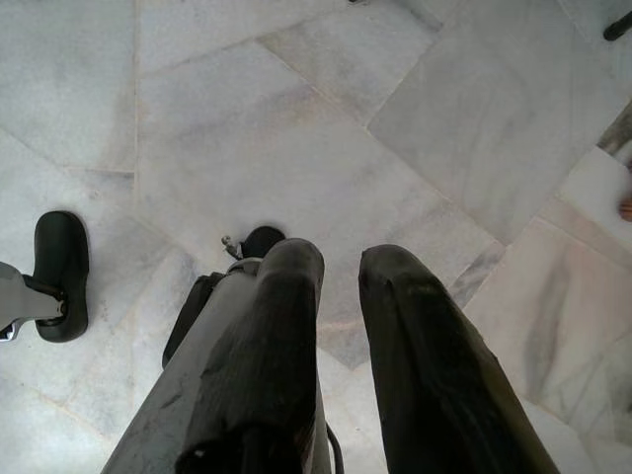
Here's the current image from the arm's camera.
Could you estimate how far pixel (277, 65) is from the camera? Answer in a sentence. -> Its depth is about 24.2 in.
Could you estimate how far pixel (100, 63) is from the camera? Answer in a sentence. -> Its depth is about 23.1 in.
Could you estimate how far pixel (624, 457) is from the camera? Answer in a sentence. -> Its depth is about 29.5 in.
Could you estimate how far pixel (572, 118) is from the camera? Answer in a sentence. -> Its depth is about 26.4 in.
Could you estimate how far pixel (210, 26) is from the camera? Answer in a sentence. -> Its depth is about 23.6 in.
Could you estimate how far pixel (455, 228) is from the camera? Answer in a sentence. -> Its depth is about 26.2 in.
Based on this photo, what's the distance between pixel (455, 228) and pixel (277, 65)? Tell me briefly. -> Around 15.4 in, point to point.
